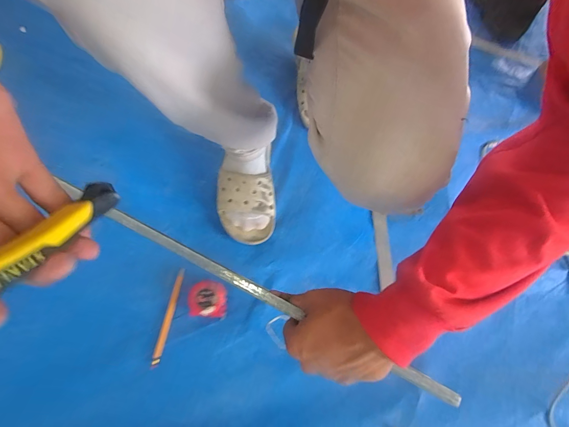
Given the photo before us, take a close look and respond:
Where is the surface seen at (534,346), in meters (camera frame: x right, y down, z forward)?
(0.452, 0.240, 0.564)

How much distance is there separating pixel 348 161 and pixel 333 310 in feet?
0.45

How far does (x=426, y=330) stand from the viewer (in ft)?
0.80

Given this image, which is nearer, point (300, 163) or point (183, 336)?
point (183, 336)

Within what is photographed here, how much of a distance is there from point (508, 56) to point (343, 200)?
0.59 metres

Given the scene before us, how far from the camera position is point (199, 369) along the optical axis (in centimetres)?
54.1

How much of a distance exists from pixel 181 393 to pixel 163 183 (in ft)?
1.29

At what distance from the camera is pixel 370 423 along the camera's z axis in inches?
19.70

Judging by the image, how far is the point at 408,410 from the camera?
0.51 metres

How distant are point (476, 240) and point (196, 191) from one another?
538mm

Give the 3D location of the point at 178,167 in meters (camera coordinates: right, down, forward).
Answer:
(-0.229, -0.098, 0.669)

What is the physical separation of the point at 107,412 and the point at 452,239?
1.911ft

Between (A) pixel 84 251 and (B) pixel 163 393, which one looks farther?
(B) pixel 163 393

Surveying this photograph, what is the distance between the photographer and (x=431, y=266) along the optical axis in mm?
243

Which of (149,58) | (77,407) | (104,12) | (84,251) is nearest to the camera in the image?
(84,251)

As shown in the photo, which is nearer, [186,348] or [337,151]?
[337,151]

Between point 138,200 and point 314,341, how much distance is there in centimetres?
48.5

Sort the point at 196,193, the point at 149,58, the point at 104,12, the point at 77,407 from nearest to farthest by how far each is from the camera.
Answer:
the point at 104,12, the point at 149,58, the point at 77,407, the point at 196,193

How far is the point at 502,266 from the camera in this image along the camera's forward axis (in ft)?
0.75

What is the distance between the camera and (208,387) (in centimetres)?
53.3

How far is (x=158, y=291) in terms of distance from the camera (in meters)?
0.57

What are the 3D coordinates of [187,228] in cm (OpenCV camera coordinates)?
(-19.3, 3.0, 62.1)

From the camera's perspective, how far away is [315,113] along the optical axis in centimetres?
33.3
